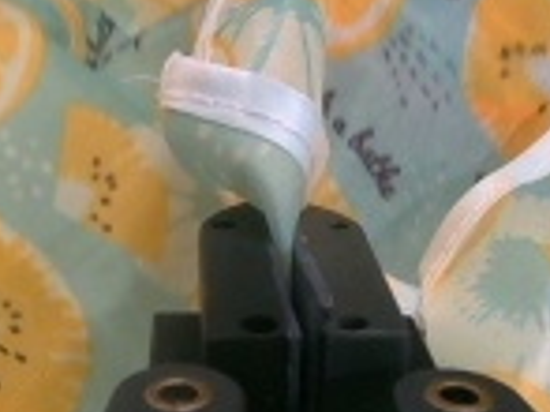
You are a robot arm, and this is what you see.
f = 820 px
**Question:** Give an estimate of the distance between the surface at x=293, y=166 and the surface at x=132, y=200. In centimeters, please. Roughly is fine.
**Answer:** 4cm

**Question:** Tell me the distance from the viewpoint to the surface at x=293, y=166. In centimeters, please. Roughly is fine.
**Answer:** 11cm

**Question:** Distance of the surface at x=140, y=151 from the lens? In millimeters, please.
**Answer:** 152mm

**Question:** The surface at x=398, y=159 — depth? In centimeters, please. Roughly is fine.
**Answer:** 17cm

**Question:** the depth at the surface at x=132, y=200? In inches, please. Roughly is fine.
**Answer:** 6in

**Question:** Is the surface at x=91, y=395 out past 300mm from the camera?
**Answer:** no

